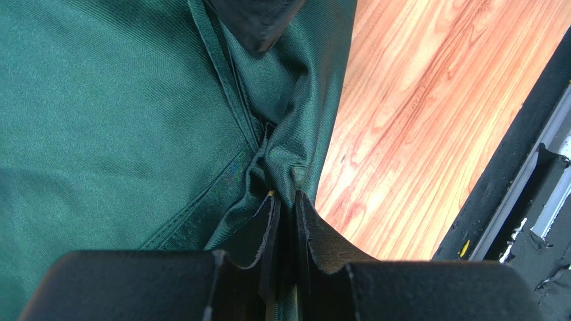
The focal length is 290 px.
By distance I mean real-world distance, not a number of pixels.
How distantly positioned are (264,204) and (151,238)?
6.7 centimetres

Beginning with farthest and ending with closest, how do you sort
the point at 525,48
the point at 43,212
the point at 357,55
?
the point at 525,48 > the point at 357,55 > the point at 43,212

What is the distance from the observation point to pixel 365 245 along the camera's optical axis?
0.168m

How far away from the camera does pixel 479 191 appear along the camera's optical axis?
183mm

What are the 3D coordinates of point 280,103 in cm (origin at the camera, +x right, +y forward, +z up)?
(-0.4, 14.9, 3.1)

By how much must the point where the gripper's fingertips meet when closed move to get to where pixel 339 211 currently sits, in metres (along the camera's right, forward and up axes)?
(0.029, 0.016, -0.009)

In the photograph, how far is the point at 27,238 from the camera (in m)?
0.139

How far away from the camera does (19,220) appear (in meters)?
0.138

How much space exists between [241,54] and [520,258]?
0.689ft

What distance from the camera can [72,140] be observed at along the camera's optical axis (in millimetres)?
142

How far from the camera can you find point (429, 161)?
0.176 m

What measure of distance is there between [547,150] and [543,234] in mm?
56

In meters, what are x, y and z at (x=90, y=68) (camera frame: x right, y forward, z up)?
(-0.100, 0.144, 0.048)

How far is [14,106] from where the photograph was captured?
0.139m

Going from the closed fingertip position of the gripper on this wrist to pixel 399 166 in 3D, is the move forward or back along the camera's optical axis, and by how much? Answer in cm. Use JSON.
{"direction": "forward", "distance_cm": 2.3}

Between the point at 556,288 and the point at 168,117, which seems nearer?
the point at 168,117

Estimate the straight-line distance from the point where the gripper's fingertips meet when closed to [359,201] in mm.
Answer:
45

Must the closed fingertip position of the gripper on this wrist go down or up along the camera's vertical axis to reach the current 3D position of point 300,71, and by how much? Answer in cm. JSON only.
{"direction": "up", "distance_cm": 6.5}

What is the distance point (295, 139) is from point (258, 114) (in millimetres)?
26

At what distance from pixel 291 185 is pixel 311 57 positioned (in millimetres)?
63

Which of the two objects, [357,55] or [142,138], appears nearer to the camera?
[142,138]

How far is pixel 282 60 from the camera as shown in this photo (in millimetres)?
145

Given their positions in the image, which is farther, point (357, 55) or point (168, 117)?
point (357, 55)

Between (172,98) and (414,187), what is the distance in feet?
0.480

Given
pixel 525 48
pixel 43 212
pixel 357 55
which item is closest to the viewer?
pixel 43 212

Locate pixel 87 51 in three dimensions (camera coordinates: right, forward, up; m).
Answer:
(-0.101, 0.143, 0.056)

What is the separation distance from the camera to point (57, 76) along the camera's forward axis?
142mm
